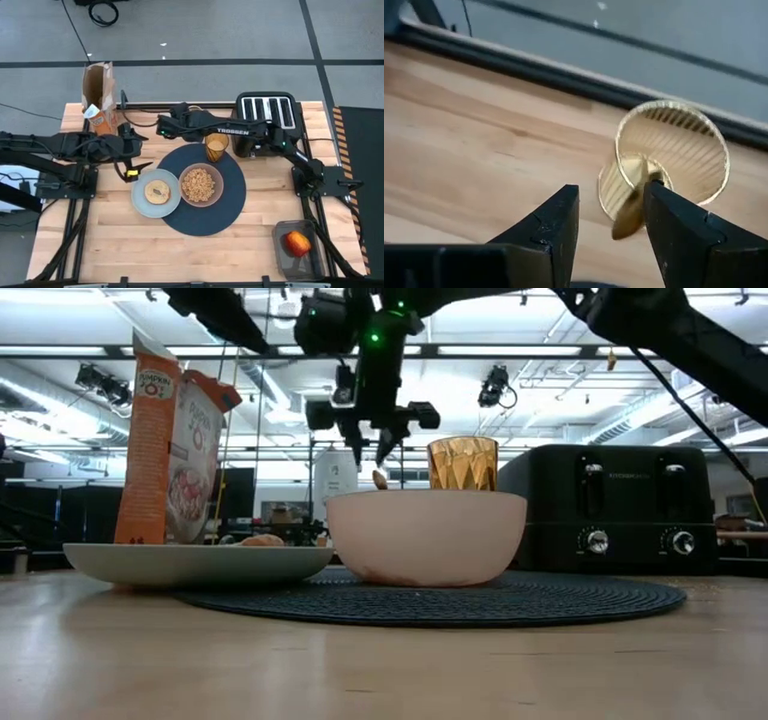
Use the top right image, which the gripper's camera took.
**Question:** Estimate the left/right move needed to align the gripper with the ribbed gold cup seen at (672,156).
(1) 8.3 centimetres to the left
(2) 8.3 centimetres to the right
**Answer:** 2

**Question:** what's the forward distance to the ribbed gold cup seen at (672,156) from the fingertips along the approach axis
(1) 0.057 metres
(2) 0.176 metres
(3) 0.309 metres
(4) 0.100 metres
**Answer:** 2

